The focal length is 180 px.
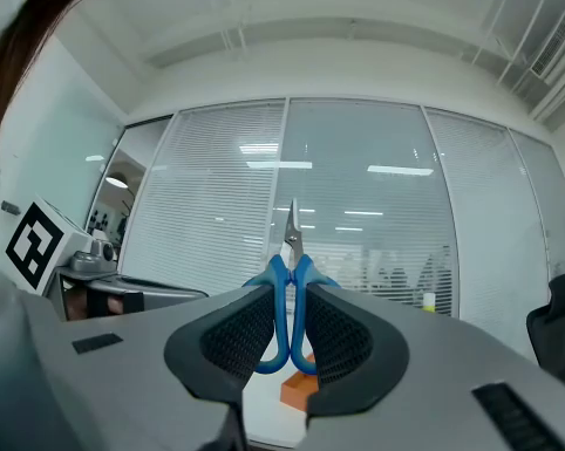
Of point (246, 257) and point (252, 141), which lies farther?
point (252, 141)

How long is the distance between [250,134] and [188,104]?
0.786 meters

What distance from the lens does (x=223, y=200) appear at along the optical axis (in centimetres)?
102.0

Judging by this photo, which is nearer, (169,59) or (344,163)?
(344,163)

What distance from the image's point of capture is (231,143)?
111.0cm

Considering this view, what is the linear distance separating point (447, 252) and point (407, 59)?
1855mm

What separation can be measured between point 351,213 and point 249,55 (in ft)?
6.197

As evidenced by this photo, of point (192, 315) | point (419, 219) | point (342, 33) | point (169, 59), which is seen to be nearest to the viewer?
point (192, 315)

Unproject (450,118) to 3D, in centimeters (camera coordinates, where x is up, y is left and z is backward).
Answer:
(77.8, -131.1, -86.8)

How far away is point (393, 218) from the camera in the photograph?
84.7cm

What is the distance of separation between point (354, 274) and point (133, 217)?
1.471 m

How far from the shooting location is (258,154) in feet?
3.457

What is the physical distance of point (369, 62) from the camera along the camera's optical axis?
1.078 meters

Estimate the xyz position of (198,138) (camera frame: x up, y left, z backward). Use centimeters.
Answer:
(63.2, 64.5, -117.2)

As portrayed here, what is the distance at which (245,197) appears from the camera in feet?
3.286

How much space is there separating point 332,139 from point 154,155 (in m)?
1.370

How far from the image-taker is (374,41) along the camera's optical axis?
1.141m

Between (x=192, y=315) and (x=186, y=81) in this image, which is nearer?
(x=192, y=315)

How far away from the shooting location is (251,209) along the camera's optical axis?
38.59 inches

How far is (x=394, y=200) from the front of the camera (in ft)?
2.823

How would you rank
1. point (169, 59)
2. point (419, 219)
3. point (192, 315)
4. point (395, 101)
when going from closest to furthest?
point (192, 315) → point (419, 219) → point (395, 101) → point (169, 59)

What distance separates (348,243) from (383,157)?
1.868ft

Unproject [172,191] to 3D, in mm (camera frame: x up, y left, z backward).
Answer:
(209, 748, -1096)
